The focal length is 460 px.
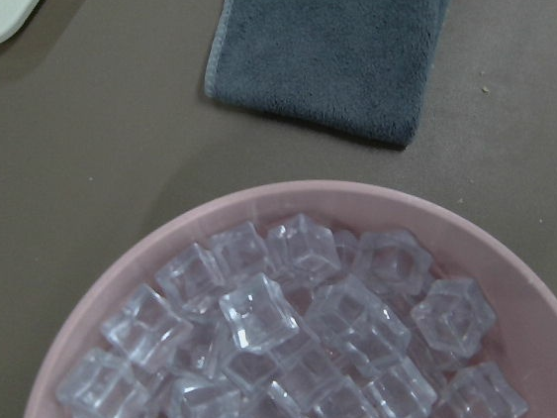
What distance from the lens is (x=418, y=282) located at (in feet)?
0.61

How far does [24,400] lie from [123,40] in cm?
21.0

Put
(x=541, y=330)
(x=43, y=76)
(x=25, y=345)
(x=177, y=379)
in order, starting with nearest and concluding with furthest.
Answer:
1. (x=541, y=330)
2. (x=177, y=379)
3. (x=25, y=345)
4. (x=43, y=76)

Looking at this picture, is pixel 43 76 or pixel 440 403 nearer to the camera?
pixel 440 403

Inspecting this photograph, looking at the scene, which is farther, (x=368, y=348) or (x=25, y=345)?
(x=25, y=345)

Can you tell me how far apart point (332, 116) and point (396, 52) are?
0.172 ft

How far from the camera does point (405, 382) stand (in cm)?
20.0

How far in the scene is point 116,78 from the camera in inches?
10.60

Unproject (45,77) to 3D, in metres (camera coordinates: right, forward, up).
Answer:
(-0.137, 0.268, 0.077)

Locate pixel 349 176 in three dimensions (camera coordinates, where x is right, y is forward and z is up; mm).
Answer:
(41, 263, 18)

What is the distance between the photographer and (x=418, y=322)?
0.619 ft

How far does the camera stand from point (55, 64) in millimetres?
270

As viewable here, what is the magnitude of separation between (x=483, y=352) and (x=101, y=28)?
268mm

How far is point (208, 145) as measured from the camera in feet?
0.87

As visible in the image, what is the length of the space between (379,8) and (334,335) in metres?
0.19

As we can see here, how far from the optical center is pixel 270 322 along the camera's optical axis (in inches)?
7.61

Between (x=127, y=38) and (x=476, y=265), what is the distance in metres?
0.23

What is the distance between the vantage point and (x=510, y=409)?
0.607 ft

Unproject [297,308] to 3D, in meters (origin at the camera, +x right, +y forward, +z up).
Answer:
(0.008, 0.196, -0.043)

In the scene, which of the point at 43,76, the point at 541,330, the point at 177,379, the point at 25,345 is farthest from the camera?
the point at 43,76

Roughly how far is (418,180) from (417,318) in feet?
0.33

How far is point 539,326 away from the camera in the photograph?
0.16 m

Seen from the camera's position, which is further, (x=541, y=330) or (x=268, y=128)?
(x=268, y=128)
